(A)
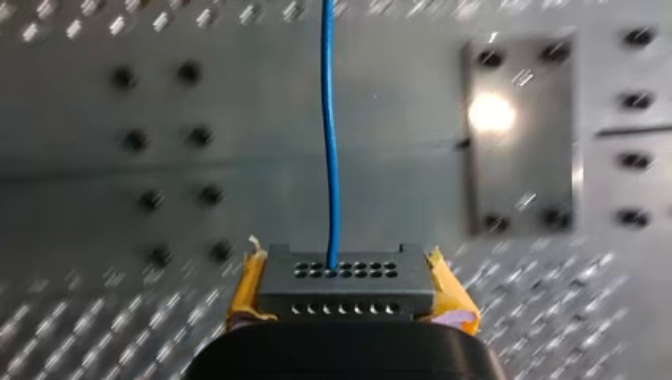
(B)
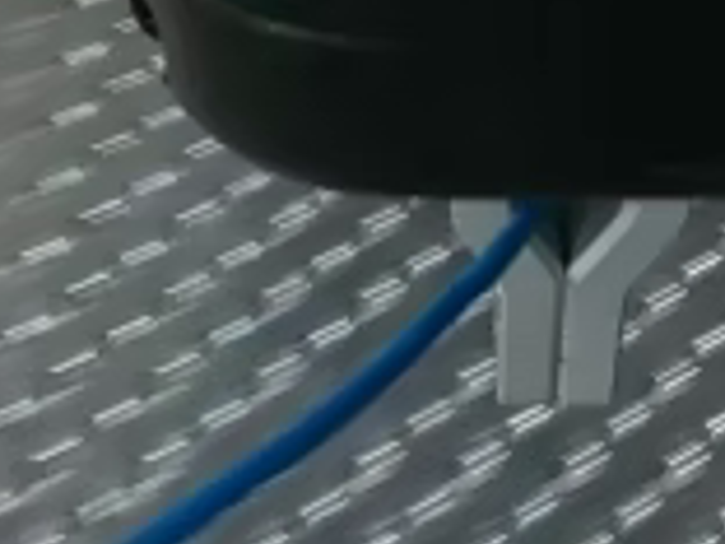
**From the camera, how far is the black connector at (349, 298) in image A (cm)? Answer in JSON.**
{"answer_cm": 11.1}

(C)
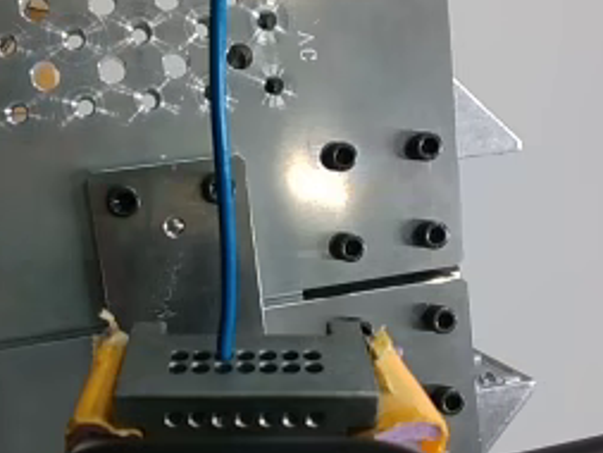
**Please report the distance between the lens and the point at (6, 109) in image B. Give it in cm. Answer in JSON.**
{"answer_cm": 32.6}

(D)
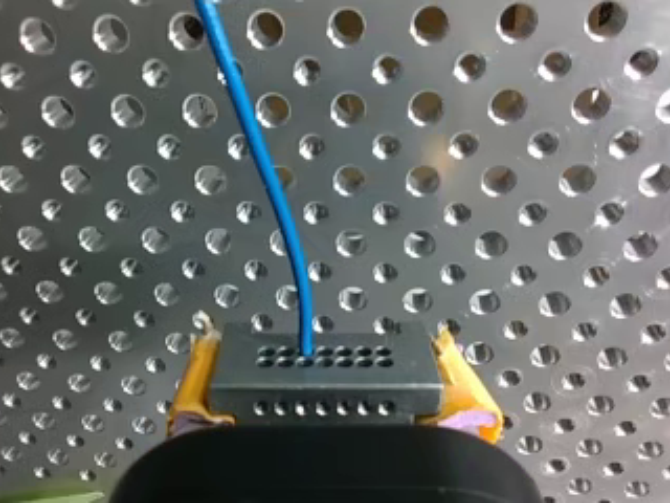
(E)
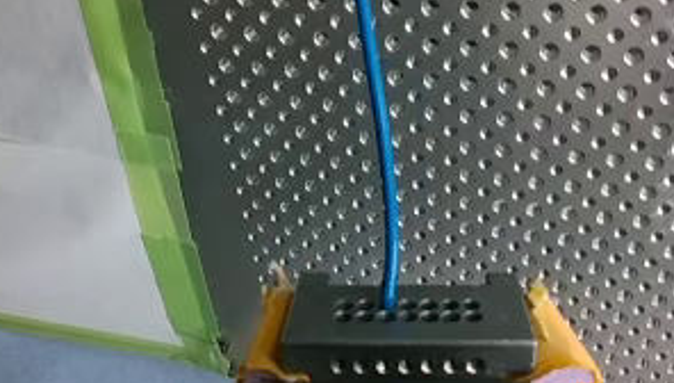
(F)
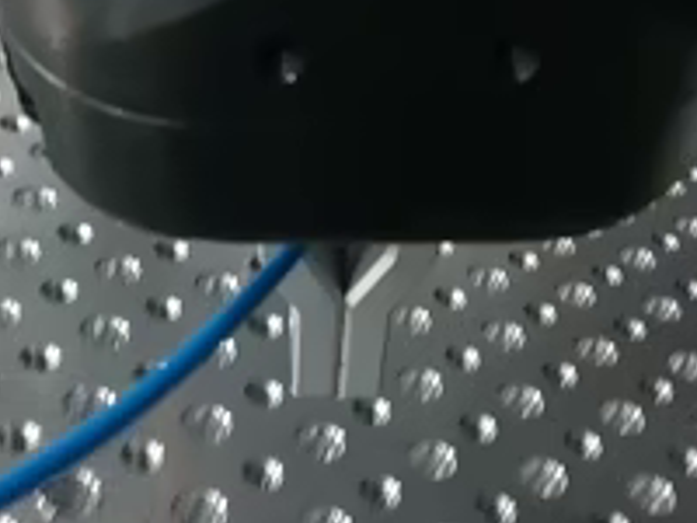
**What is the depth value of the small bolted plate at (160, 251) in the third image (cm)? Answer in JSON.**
{"answer_cm": 22.4}

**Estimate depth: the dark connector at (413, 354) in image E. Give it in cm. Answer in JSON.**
{"answer_cm": 10.9}

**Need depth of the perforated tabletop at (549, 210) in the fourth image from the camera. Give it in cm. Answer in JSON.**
{"answer_cm": 17.7}

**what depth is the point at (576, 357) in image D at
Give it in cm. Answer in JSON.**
{"answer_cm": 20.2}

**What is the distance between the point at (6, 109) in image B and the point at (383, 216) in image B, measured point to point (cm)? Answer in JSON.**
{"answer_cm": 9.0}

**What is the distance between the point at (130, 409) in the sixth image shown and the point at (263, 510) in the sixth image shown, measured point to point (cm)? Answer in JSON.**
{"answer_cm": 2.7}

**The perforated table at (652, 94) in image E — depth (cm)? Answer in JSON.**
{"answer_cm": 33.5}

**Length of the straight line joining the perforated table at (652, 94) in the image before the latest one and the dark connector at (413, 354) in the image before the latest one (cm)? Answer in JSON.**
{"answer_cm": 27.9}

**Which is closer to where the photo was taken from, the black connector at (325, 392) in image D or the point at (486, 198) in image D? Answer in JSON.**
{"answer": "black connector at (325, 392) in image D"}

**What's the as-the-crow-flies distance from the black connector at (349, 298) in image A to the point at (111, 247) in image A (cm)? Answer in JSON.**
{"answer_cm": 17.5}

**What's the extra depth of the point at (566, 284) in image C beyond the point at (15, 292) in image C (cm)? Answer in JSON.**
{"answer_cm": 10.0}

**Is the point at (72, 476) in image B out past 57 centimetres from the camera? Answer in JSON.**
{"answer": false}

